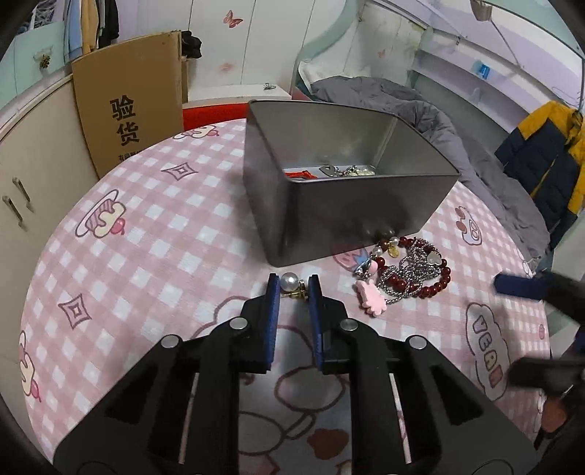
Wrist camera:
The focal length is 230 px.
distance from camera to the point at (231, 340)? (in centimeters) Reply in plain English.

6.9cm.

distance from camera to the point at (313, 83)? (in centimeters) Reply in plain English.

122.3cm.

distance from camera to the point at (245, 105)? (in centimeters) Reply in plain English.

114.0cm.

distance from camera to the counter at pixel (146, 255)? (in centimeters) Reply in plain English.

12.2cm.

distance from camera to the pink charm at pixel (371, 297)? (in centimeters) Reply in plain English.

12.7cm.

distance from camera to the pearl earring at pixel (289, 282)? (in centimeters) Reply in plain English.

12.5cm.

